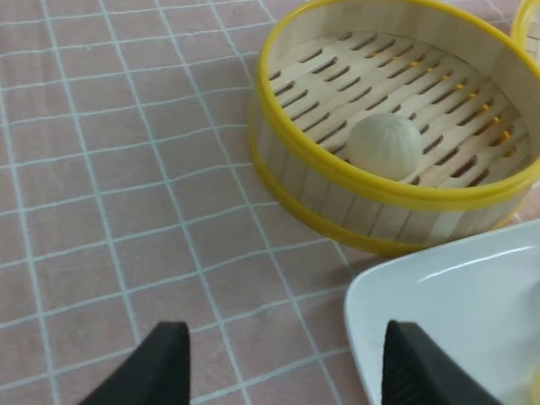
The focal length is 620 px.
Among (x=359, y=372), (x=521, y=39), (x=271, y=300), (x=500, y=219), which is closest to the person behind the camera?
(x=359, y=372)

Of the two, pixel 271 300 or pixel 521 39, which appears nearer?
pixel 271 300

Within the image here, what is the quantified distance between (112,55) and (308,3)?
0.163 meters

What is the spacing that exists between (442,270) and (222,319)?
149mm

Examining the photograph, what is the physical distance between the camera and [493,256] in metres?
0.429

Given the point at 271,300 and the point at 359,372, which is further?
the point at 271,300

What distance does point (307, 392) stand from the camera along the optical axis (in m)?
0.352

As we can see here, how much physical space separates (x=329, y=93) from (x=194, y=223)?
0.151 meters

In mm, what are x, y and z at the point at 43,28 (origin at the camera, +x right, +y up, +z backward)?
(-185, 142, -512)

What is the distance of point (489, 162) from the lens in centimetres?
46.1

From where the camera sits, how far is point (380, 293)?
38.8 cm

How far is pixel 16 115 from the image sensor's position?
0.448 metres

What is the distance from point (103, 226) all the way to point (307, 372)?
15.8 centimetres

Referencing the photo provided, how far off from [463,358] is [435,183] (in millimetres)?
123

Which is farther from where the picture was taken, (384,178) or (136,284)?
(384,178)

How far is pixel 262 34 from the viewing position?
0.554 metres

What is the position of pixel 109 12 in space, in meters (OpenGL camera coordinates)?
(-0.139, 0.164, -0.540)

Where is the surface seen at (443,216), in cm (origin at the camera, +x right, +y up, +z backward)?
(11.2, -0.9, -40.7)

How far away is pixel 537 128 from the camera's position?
1.533ft

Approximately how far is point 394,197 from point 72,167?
0.710 ft

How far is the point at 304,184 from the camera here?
415 mm

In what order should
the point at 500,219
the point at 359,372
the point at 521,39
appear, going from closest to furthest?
the point at 359,372 < the point at 500,219 < the point at 521,39

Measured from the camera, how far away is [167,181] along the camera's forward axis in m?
0.431
